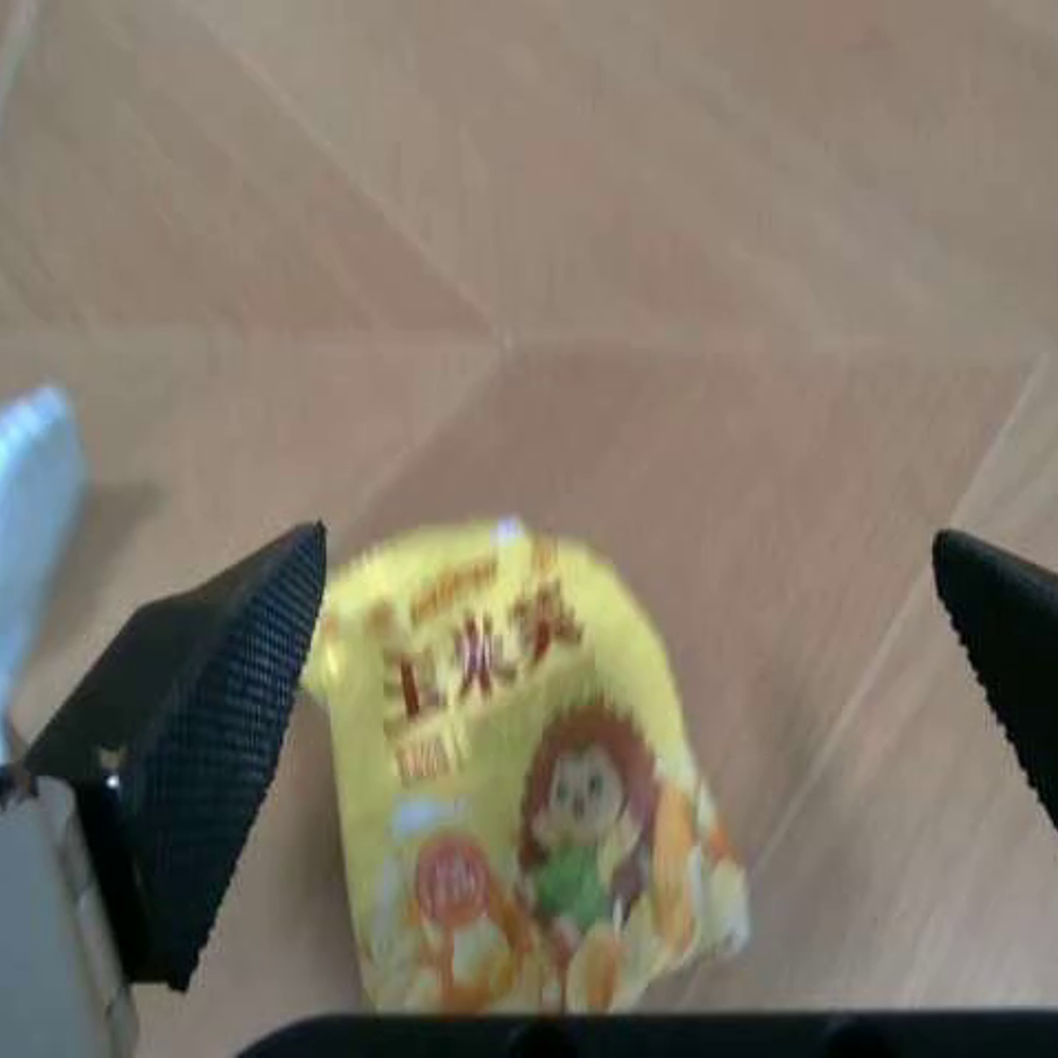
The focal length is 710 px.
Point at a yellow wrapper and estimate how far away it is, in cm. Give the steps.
Location: (527, 794)
Endpoints: (337, 804), (688, 736)
Apparent size = √((688 − 337)² + (804 − 736)²) = 358 px
Real size ≈ 10.0 cm
Distance from the camera = focal length × real size ÷ apparent size = 710 × 10.0 ÷ 358 = 19.8 cm
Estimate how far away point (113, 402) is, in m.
0.24
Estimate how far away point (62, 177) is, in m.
0.27
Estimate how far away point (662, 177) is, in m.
0.29
